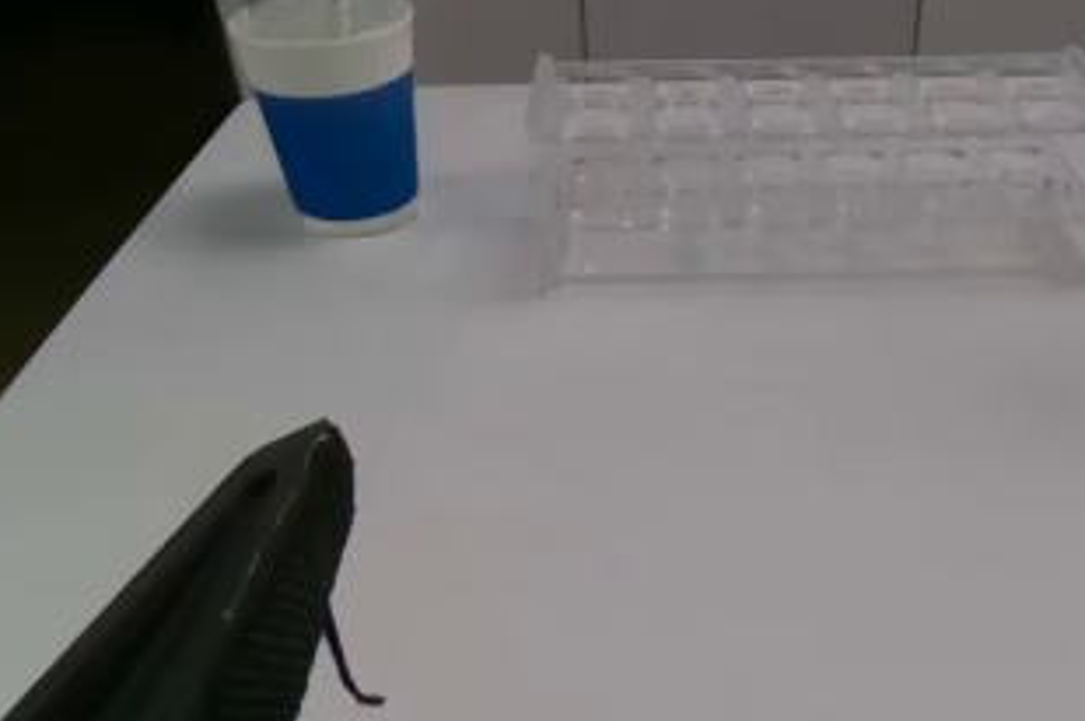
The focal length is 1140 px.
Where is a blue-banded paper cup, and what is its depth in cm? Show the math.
Position in the image: (327, 71)
Endpoints: (264, 116), (411, 110)
Size in pixels = sqrt((411 - 264)^2 + (116 - 110)^2) = 147 px
Actual size ≈ 6.3 cm
Distance = focal length * actual size / size in pixels = 1140 * 6.3 / 147 = 48.9 cm
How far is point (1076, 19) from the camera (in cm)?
119.9
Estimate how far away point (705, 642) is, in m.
0.331
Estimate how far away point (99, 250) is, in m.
2.101
